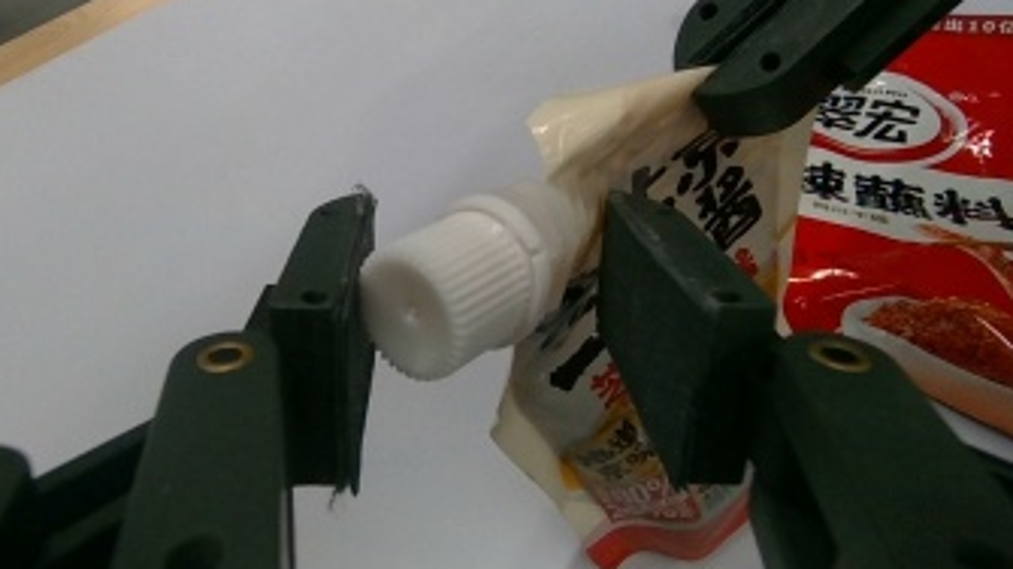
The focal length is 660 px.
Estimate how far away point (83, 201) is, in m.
0.312
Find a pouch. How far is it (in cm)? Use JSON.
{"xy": [563, 407], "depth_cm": 13.1}
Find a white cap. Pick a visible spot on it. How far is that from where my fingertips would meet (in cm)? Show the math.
Where the fingertips would meet: pixel (481, 246), depth: about 11.2 cm
White cap: pixel (461, 286), depth: about 9.3 cm
Forward = object depth - fingertip depth = 9.3 - 11.2 = -1.9 cm
Right of the fingertips: about -0.5 cm
Down from the fingertips: about 0.4 cm
Straight-line distance = sqrt(forward^2 + right^2 + down^2) = sqrt((-1.9)^2 + (-0.5)^2 + 0.4^2) = 2.0 cm
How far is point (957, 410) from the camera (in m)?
0.208
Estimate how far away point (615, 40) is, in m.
0.364
